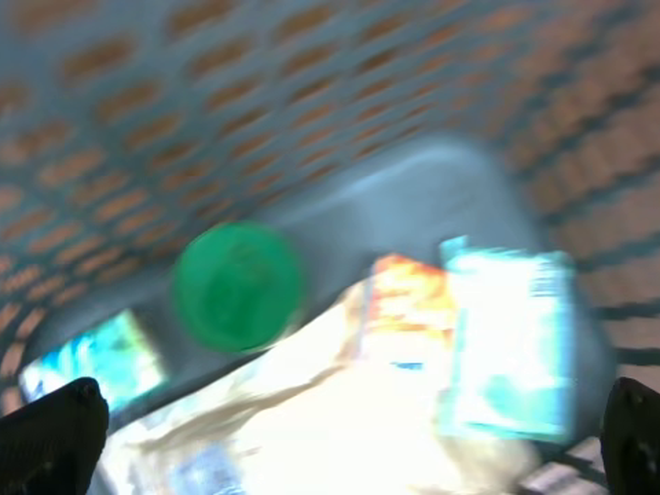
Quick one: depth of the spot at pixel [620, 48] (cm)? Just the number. 20.5
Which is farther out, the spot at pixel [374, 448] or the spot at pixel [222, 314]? spot at pixel [374, 448]
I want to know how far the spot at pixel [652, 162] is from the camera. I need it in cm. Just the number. 21.7
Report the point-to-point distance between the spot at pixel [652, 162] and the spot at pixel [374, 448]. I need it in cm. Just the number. 21.4
